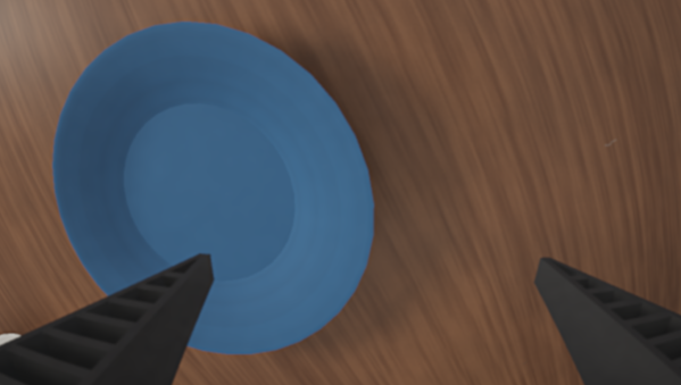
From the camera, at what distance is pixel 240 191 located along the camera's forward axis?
0.178 meters

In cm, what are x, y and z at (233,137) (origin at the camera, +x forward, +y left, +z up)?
(16.9, 4.8, 2.4)

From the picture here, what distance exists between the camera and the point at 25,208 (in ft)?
0.657

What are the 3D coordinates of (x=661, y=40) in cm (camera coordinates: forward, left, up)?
(13.9, -16.2, 7.3)

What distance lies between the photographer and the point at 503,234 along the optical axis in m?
0.181

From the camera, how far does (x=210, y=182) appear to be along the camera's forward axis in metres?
0.178

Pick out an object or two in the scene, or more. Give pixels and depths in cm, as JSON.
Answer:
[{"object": "plate", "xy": [215, 181], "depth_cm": 17.7}]

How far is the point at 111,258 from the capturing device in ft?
0.612

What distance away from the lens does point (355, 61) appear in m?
0.158

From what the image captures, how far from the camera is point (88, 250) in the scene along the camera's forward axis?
181 millimetres

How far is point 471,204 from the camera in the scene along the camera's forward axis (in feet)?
0.579
